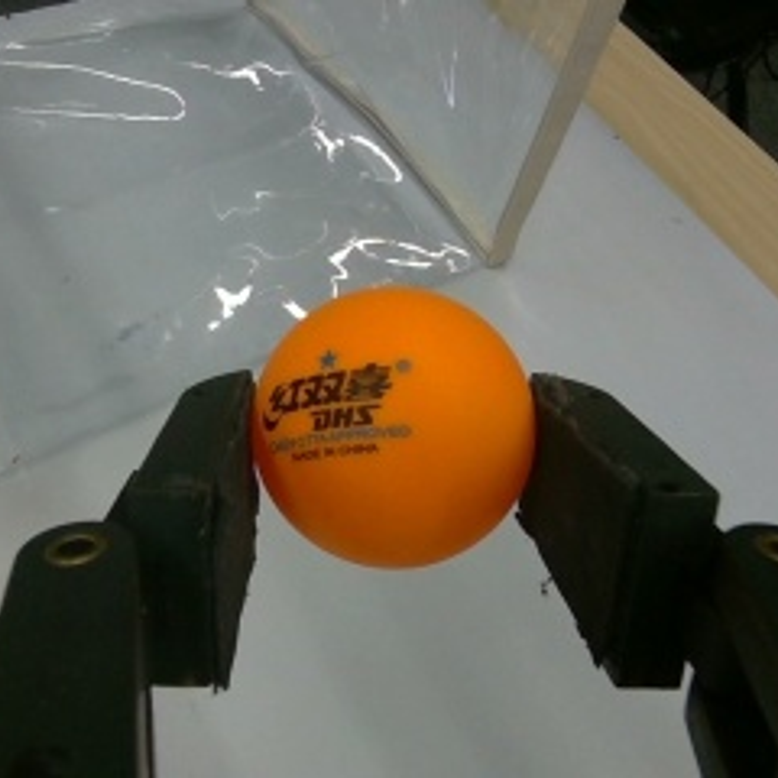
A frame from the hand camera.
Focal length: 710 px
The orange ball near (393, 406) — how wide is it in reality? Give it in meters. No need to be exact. 0.03
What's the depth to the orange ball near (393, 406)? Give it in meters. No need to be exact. 0.07
